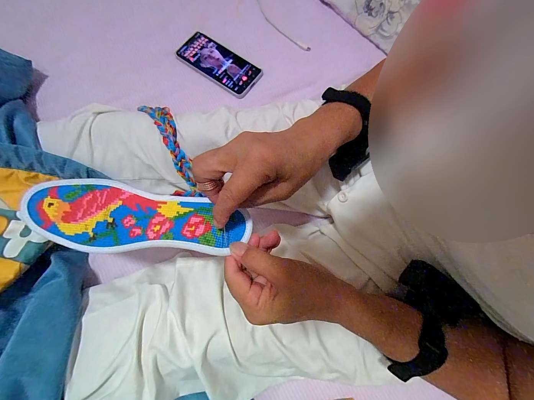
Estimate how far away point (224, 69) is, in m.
0.446
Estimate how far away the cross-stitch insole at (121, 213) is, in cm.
24.1
